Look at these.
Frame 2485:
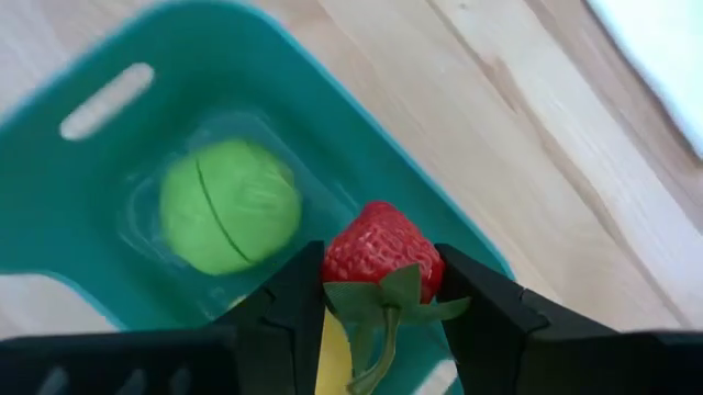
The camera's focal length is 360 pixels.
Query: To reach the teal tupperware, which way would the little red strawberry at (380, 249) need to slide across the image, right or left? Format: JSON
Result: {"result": "left"}
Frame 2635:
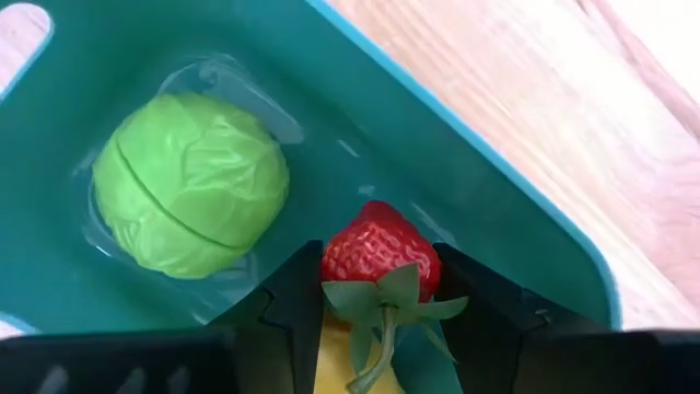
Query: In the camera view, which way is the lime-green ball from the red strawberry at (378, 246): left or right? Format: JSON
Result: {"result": "left"}
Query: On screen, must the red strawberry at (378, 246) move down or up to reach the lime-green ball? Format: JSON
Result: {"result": "up"}
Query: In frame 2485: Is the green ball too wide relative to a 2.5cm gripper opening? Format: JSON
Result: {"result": true}
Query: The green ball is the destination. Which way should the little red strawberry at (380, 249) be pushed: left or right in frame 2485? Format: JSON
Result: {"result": "left"}
